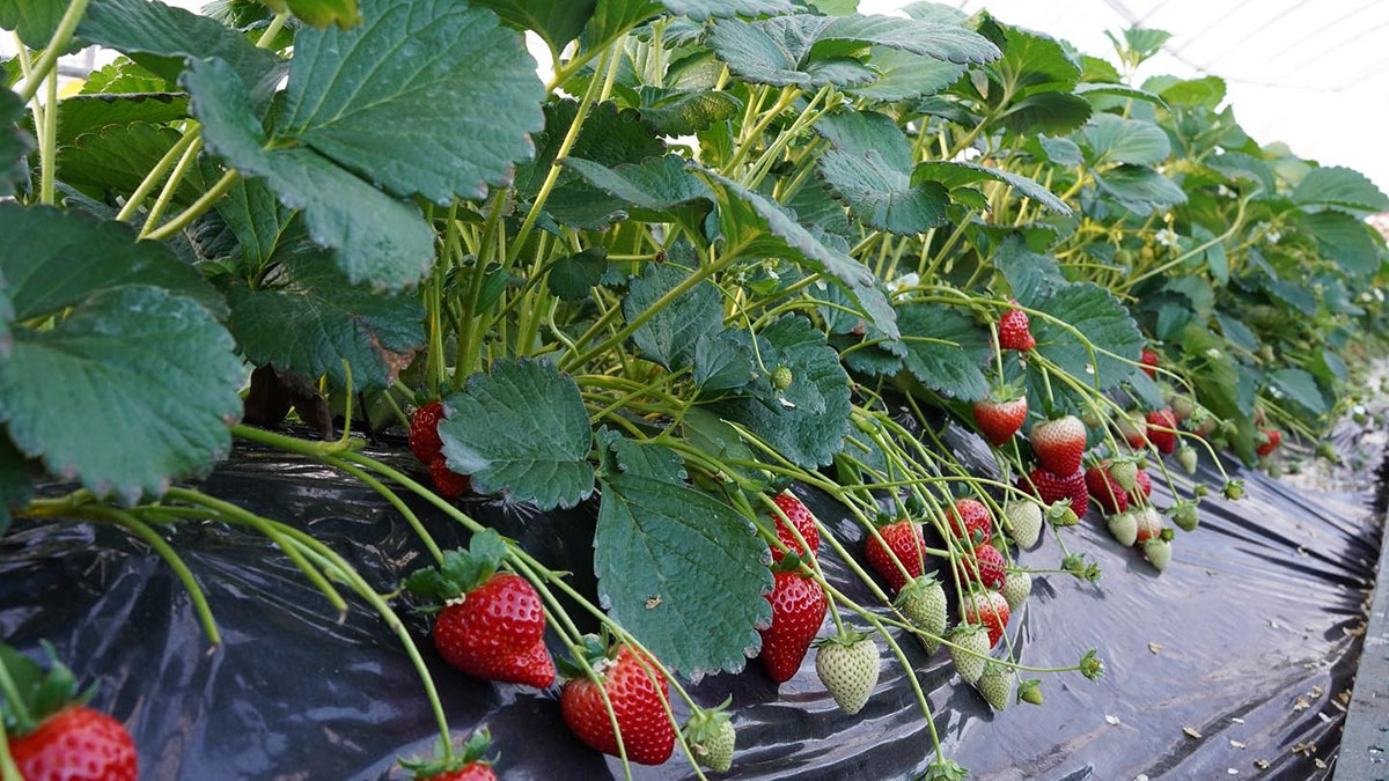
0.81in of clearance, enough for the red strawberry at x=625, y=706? no
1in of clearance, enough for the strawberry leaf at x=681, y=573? no
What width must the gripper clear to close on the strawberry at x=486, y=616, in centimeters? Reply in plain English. The estimated width of the strawberry at x=486, y=616 is 3.2cm.
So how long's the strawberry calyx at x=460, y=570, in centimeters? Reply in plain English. Lengthwise, the strawberry calyx at x=460, y=570 comes in at around 2.9cm.
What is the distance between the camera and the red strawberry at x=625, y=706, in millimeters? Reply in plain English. The red strawberry at x=625, y=706 appears at a camera distance of 441mm.
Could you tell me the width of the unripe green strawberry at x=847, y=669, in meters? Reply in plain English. The width across the unripe green strawberry at x=847, y=669 works out to 0.023m.
